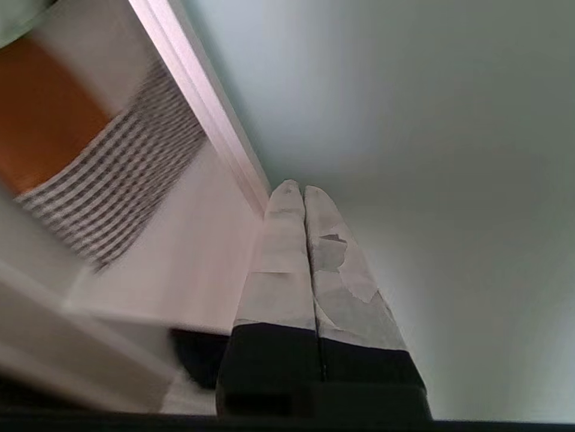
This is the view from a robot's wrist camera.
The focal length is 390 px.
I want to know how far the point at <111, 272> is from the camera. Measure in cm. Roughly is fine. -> Maybe 73 centimetres.
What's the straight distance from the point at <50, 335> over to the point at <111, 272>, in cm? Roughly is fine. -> 17 centimetres
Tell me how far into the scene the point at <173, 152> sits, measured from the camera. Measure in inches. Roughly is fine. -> Estimated at 31 inches.
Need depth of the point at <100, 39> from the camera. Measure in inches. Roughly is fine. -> Maybe 25 inches.
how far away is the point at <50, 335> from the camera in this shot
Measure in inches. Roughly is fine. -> The camera is 28 inches from the point at <50, 335>.
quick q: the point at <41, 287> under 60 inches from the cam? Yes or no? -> Yes
